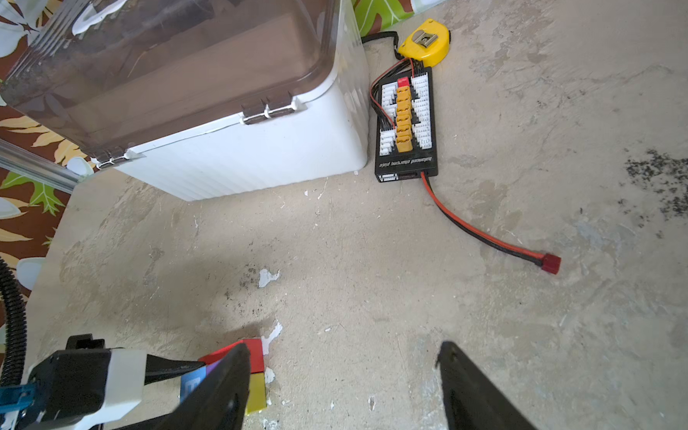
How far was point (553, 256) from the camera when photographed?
21.4cm

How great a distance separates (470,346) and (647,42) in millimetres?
325

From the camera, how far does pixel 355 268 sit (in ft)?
0.923

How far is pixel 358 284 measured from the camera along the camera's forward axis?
0.273m

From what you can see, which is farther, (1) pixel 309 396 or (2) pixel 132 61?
(1) pixel 309 396

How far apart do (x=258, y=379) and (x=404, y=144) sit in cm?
27.3

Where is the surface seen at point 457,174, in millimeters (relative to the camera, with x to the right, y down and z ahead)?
(120, -40, 276)

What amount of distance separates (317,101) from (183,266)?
31.3 cm

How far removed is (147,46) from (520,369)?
361mm

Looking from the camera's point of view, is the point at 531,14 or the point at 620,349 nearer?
the point at 620,349

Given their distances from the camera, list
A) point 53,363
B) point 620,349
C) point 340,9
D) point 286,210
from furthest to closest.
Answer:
point 286,210 → point 340,9 → point 620,349 → point 53,363

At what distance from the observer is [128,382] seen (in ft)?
0.519

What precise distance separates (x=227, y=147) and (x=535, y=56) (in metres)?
0.356

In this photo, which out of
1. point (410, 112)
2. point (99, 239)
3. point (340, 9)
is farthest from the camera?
point (99, 239)

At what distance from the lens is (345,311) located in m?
0.269

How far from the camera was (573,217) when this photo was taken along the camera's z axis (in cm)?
22.4

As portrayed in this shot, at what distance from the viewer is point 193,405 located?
0.067m

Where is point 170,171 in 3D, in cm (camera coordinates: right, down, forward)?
(-22.0, -5.1, 32.7)

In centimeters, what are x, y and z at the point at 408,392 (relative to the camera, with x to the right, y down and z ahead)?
(5.4, 14.0, 22.4)

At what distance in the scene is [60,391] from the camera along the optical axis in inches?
5.64

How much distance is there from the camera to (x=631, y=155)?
0.737 feet

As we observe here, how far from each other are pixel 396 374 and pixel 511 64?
13.24 inches

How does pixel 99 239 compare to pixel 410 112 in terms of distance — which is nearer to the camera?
pixel 410 112
